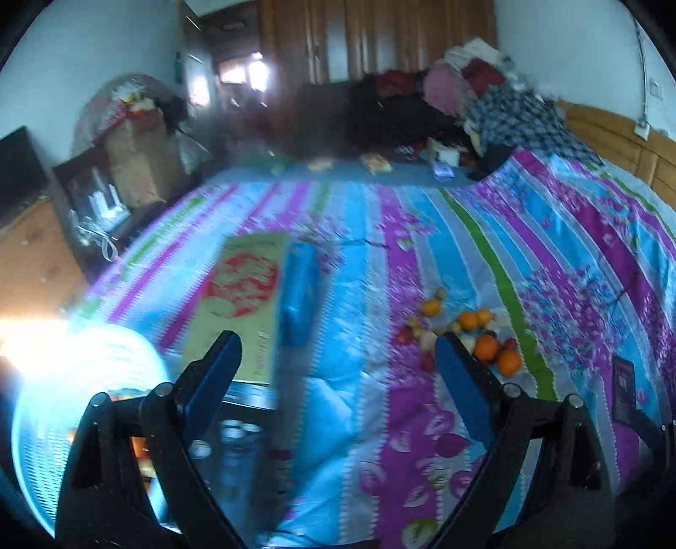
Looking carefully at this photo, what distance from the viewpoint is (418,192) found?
88.5cm

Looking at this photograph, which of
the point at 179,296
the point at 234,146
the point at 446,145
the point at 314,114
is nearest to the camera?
the point at 179,296

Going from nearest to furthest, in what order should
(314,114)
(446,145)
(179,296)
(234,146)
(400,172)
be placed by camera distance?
(179,296) < (400,172) < (446,145) < (314,114) < (234,146)

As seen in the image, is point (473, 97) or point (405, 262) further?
point (473, 97)

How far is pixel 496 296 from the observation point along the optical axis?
0.46 meters

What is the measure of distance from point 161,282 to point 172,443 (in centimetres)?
59.8

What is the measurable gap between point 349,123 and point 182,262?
1.49 m

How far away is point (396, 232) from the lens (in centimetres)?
66.1

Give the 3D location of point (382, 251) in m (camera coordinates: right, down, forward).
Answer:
(0.113, -0.037, 0.593)

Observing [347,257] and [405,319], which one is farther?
[347,257]

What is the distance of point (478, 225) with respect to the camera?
0.68 metres

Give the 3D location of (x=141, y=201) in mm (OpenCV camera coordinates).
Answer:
(-1211, -414, 1262)

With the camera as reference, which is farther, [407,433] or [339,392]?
[339,392]

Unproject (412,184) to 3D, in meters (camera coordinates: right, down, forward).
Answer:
(0.307, -0.326, 0.953)

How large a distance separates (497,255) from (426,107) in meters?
1.13

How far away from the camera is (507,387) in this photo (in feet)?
0.21

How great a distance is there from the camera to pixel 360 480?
8.78 inches

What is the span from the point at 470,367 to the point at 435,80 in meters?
1.64

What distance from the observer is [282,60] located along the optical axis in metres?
1.51

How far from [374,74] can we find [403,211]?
120.5cm

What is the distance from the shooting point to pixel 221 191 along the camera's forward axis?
0.96 meters

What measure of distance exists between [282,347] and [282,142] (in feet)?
6.17

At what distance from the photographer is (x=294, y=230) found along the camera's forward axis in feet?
2.23
